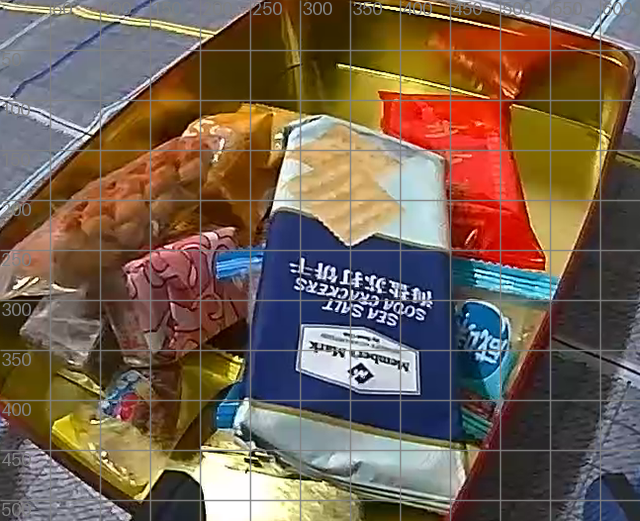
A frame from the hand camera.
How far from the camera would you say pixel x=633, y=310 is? 19.4 centimetres
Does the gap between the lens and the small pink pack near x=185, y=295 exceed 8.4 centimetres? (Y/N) Y
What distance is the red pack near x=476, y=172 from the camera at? 22.5 centimetres
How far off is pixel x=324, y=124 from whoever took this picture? 19.2 centimetres
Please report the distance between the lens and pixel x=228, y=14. 38.7 centimetres
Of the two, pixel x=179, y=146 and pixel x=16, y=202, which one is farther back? pixel x=16, y=202
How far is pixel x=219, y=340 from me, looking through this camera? 19.0 centimetres
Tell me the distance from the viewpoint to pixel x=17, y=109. 35.4 centimetres
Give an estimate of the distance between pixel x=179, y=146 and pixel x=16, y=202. 14.4 centimetres
